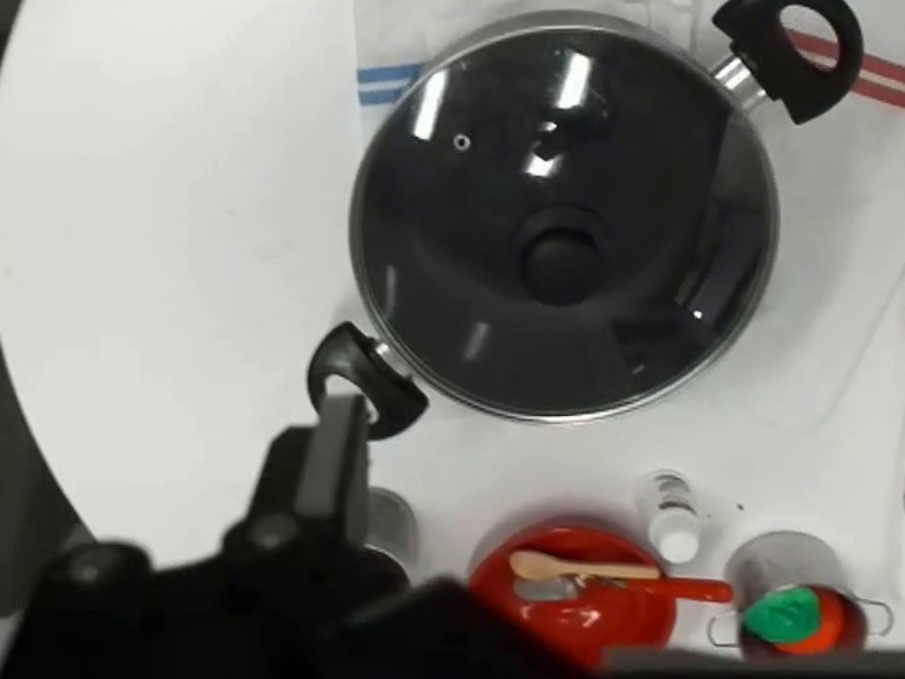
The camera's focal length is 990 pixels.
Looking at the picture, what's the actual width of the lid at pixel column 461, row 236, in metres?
0.242 m
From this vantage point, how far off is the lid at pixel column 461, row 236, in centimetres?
59.7 cm
